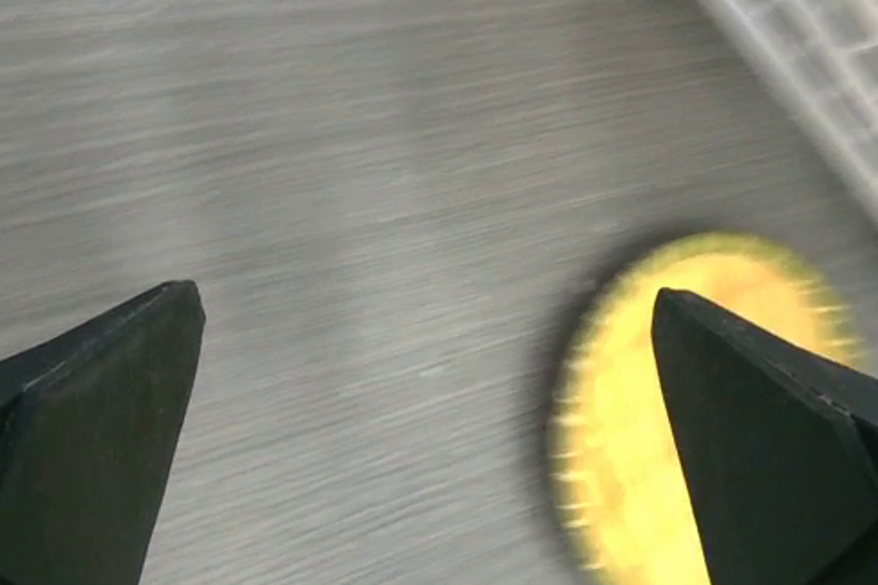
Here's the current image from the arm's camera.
Input: Forward gap along the gripper's axis between gripper tips and the yellow plate seen at (620, 488) in millimetres?
Output: 39 mm.
Input: In order to align with the yellow plate seen at (620, 488), should the arm translate left or right?
Output: Right.
